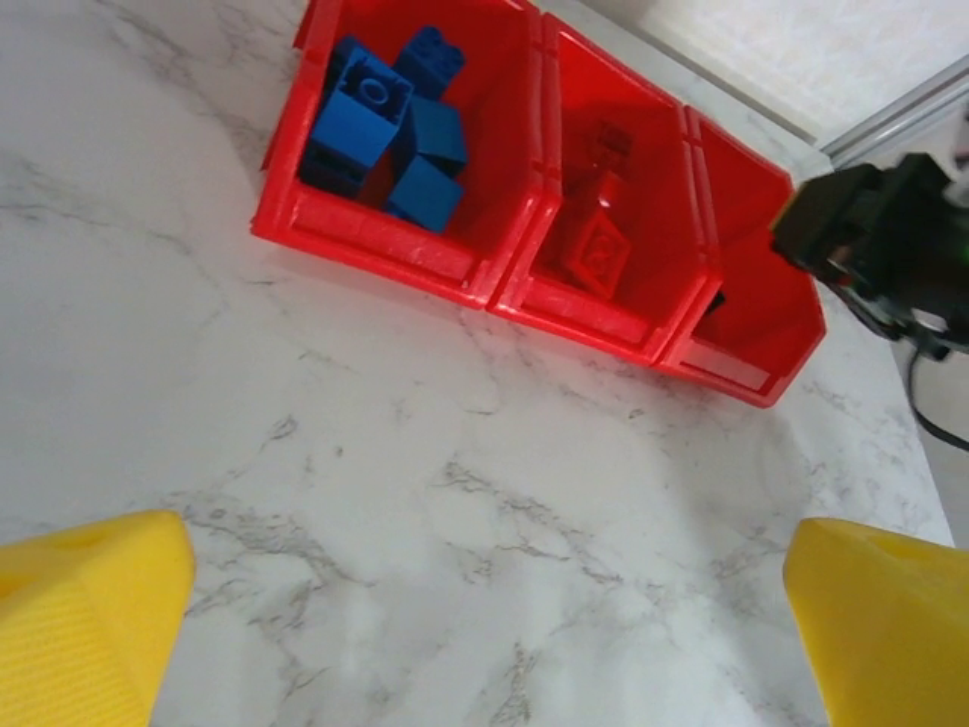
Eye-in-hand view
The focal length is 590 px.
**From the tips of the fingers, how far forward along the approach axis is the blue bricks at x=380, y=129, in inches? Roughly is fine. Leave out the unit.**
9

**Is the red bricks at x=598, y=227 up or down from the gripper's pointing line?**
down

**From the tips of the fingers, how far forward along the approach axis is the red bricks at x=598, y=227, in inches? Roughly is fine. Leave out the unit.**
11

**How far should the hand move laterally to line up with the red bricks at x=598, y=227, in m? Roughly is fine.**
right: 0.06

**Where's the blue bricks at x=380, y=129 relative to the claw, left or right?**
left

